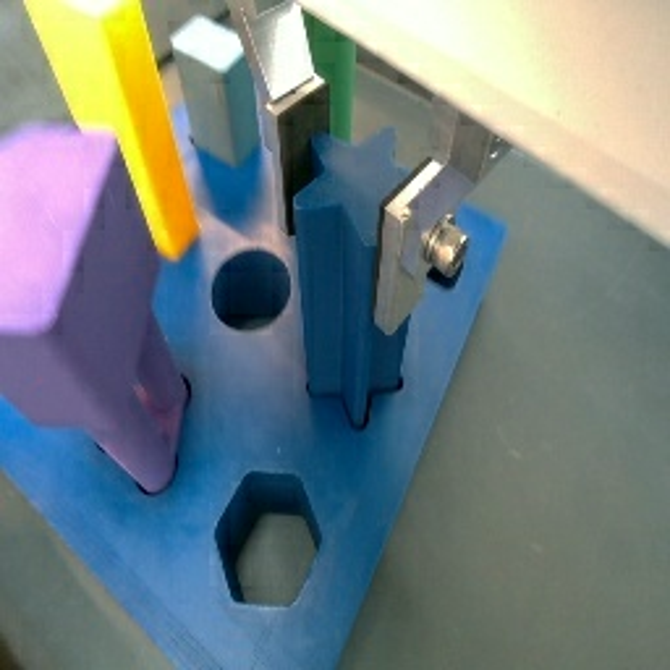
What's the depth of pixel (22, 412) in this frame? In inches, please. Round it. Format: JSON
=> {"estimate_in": 5}
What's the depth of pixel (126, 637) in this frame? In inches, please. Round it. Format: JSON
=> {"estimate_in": 8}
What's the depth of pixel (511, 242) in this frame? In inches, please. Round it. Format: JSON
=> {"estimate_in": 12}
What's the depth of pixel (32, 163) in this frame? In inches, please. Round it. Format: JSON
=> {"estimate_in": 4}
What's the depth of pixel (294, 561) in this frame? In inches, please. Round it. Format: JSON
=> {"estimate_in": 8}
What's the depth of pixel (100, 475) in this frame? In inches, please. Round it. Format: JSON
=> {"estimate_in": 7}
